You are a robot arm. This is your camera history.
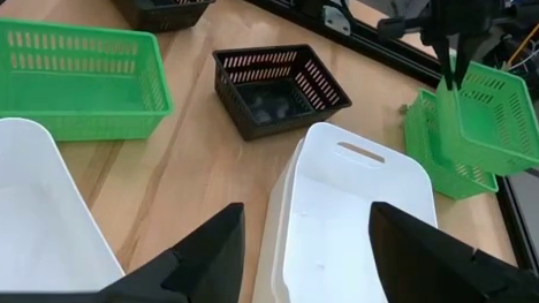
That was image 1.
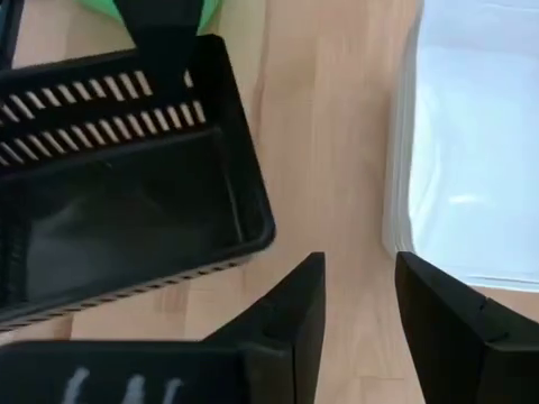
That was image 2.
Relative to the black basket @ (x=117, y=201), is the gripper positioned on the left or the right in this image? right
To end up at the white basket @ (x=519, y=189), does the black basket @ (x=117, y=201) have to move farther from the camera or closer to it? farther
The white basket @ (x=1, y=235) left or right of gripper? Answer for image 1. left
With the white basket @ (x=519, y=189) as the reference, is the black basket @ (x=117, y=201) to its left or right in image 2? left
